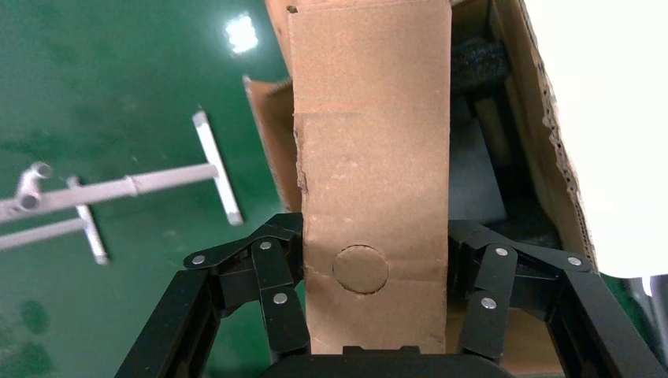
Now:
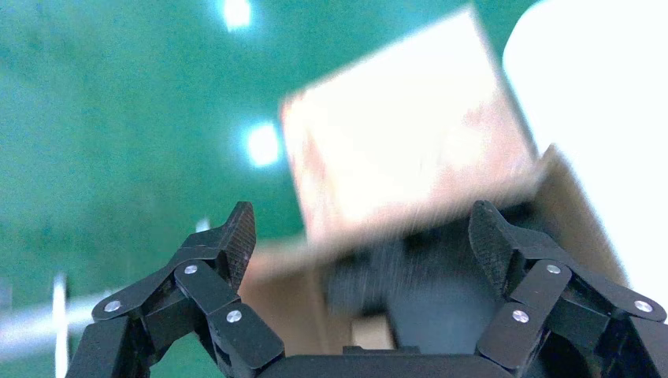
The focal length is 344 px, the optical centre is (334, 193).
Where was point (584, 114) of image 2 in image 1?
out of view
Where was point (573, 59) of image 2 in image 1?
out of view
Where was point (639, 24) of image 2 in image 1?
out of view
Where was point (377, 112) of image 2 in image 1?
out of view
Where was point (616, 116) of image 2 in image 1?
out of view
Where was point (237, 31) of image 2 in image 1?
out of view
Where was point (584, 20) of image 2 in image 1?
out of view
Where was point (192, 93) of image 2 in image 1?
out of view
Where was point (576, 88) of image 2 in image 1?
out of view
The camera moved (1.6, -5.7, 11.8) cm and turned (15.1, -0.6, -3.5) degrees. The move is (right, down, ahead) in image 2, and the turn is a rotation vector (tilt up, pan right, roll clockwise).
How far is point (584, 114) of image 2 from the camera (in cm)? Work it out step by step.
Match in image 1: out of view, so can't triangulate
Estimated depth: about 35.9 cm
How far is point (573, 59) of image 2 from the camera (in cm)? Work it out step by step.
Match in image 1: out of view, so can't triangulate
Estimated depth: about 36.3 cm
